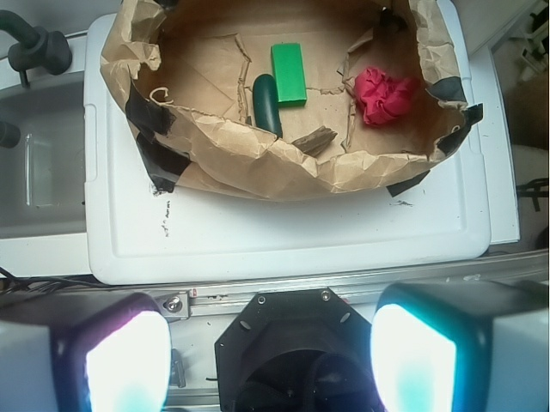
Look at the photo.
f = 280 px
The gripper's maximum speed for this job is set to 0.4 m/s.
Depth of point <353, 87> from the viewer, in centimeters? 26.8
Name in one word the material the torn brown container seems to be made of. Paper
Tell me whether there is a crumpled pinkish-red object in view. Yes, there is a crumpled pinkish-red object in view.
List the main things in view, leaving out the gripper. Green block, dark green rounded object, crumpled pinkish-red item, torn brown container, white surface, sink, faucet
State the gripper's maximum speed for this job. The gripper's maximum speed for this job is 0.4 m/s.
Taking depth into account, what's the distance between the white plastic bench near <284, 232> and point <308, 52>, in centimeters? 18.7
